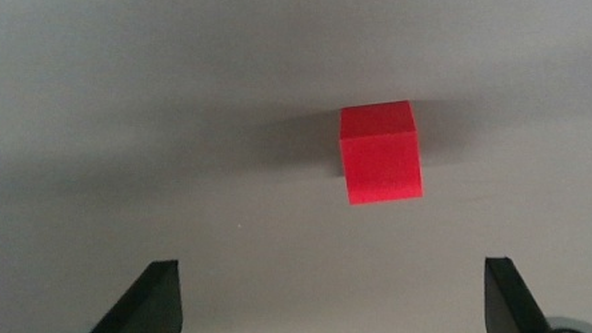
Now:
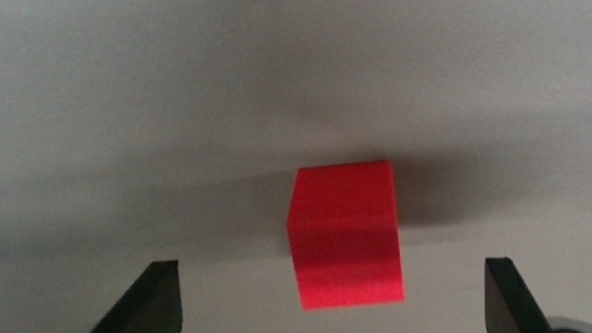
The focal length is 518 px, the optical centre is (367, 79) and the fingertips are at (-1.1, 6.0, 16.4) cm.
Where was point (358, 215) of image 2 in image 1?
[389, 133]
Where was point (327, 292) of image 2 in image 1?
[369, 191]
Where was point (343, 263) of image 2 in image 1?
[380, 168]
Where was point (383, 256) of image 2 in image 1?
[408, 163]
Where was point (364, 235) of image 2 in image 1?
[394, 148]
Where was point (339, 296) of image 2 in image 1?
[378, 193]
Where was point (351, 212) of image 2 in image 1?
[384, 132]
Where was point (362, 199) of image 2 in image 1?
[391, 124]
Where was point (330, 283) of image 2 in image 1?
[371, 183]
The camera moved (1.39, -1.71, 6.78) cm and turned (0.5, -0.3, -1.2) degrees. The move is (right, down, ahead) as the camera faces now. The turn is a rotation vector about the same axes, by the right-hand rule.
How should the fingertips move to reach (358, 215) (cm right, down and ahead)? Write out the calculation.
In image 1: (389, 133)
Lens distortion: small
With the camera's turn undone = (389, 133) rotated by (-0.5, 0.3, 1.2) degrees = (391, 138)
Disparity in y = 138 − 215 = -77 px
Pixels from centre = 138 − 79 = 59 px
Depth = (focal length × move down − pixels from centre × move ahead) / disparity = (518 × (-1.71) − 59 × 6.78) / (-77) = (-885.78 − 400.02) / (-77) = -1285.8 / (-77) = 16.7 cm
Right of the camera = (x − centre x) × depth / focal length = (358 − 367) × 16.7 / 518 = -0.3 cm
Down from the camera = (y − centre y) × depth / focal length = (215 − 79) × 16.7 / 518 = 4.4 cm
Offset = (right, down, depth) − fingertips = (-0.3, 4.4, 16.7) − (-1.1, 6.0, 16.4) = (0.8, -1.6, 0.3) cm
Would closing now pinch that exact spot? maybe
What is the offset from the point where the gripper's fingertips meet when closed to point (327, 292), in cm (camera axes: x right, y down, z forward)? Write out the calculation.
In image 1: (369, 191)
Lens distortion: small
With the camera's turn undone = (369, 191) rotated by (-0.5, 0.3, 1.2) degrees = (369, 196)
Disparity in y = 196 − 292 = -96 px
Pixels from centre = 196 − 79 = 117 px
Depth = (focal length × move down − pixels from centre × move ahead) / disparity = (518 × (-1.71) − 117 × 6.78) / (-96) = (-885.78 − 793.26) / (-96) = -1679.04 / (-96) = 17.5 cm
Right of the camera = (x − centre x) × depth / focal length = (327 − 367) × 17.5 / 518 = -1.4 cm
Down from the camera = (y − centre y) × depth / focal length = (292 − 79) × 17.5 / 518 = 7.2 cm
Offset = (right, down, depth) − fingertips = (-1.4, 7.2, 17.5) − (-1.1, 6.0, 16.4) = (-0.3, 1.2, 1.1) cm
Would closing now pinch that exact spot? maybe
